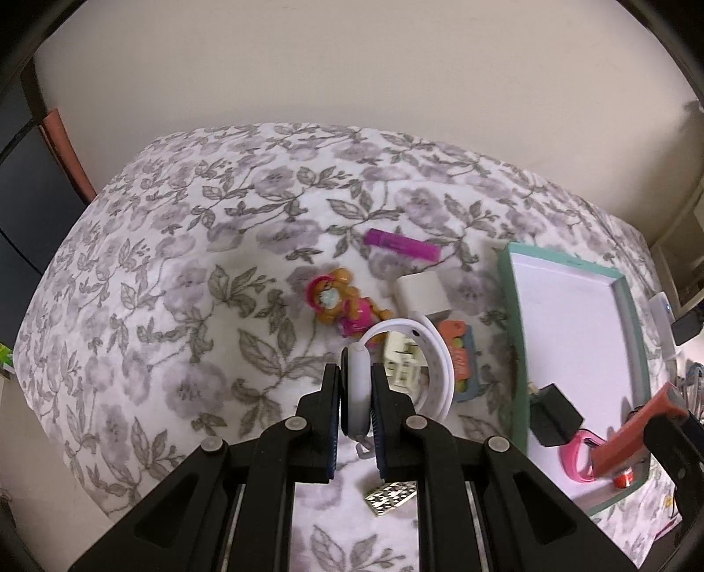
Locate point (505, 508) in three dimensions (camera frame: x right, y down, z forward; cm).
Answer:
(3.6, 4.8, 4.1)

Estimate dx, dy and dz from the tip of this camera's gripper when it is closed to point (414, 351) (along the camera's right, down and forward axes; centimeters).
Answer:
(4.6, 0.0, 5.7)

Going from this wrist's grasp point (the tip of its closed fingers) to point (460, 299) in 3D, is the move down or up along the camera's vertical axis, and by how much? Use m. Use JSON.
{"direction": "up", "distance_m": 0.038}

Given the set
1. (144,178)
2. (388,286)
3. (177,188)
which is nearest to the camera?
(388,286)

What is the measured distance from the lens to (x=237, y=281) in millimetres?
264

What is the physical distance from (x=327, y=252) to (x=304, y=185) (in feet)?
0.408

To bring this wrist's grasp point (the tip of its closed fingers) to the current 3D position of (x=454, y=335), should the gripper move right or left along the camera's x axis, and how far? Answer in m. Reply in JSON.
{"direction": "right", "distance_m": 0.087}

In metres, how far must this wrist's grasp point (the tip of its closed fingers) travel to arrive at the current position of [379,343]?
0.086

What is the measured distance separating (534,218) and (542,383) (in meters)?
0.237

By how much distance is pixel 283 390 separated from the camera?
214 millimetres

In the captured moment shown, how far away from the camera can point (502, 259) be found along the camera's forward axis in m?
0.259

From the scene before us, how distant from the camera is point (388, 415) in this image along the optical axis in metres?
0.083

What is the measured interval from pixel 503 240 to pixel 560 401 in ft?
0.670

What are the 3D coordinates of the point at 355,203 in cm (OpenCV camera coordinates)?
(0.5, -12.2, 31.8)

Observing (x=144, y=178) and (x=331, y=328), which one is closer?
(x=331, y=328)

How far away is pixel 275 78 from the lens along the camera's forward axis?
368 mm

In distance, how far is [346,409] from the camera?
10.0cm

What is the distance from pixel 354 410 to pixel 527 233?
1.105 feet

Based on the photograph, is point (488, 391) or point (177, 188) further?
point (177, 188)

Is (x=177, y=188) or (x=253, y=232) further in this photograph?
(x=177, y=188)

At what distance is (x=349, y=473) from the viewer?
0.182 meters

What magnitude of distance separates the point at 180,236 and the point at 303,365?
9.71 inches

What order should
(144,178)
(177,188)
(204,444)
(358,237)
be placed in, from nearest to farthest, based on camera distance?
1. (204,444)
2. (358,237)
3. (177,188)
4. (144,178)

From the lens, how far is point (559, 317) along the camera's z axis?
9.42 inches

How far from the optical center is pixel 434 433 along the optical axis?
0.072 m

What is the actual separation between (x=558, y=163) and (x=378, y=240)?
15.92 inches

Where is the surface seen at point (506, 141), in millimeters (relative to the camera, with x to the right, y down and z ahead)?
(270, -281, 352)
